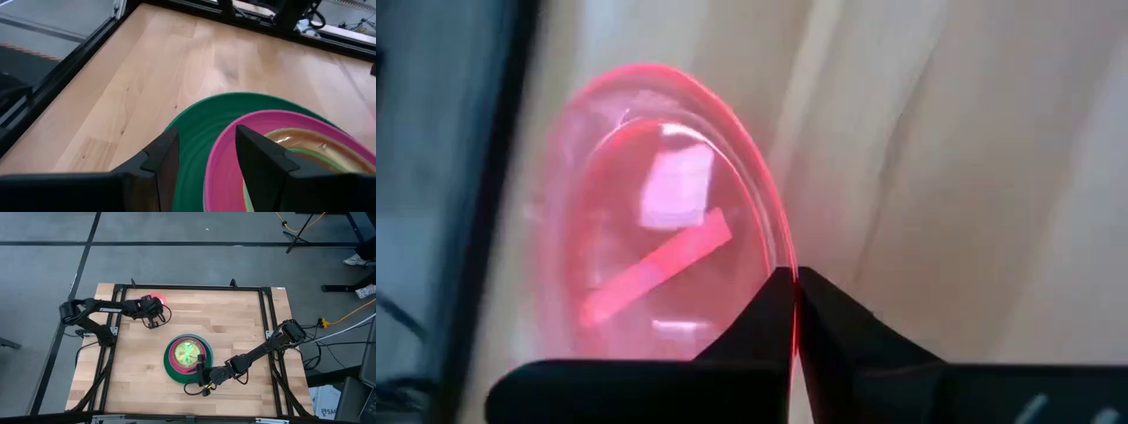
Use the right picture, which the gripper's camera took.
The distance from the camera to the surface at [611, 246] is 16 centimetres.
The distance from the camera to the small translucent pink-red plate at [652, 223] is 15 centimetres.
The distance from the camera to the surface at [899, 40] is 12 centimetres.
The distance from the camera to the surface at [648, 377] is 3 centimetres.
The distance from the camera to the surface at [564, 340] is 18 centimetres.
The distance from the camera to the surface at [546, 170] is 18 centimetres.
